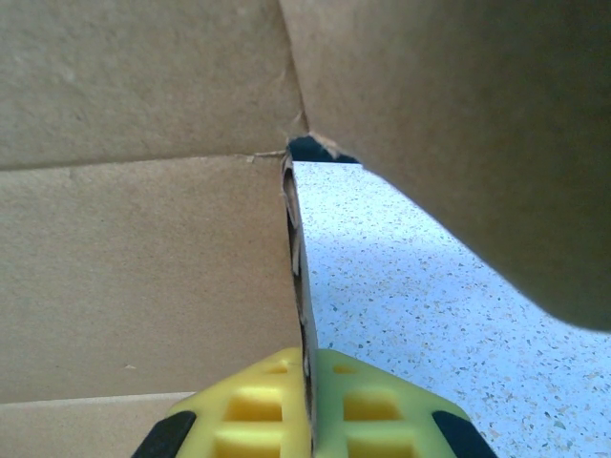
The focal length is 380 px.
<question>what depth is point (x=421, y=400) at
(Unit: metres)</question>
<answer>0.067 metres</answer>
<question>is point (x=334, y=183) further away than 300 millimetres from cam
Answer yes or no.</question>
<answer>yes</answer>
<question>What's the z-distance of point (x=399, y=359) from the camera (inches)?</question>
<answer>9.6 inches</answer>
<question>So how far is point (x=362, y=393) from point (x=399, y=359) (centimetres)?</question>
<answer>18.8 centimetres</answer>
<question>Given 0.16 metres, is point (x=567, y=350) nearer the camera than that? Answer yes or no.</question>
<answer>no</answer>
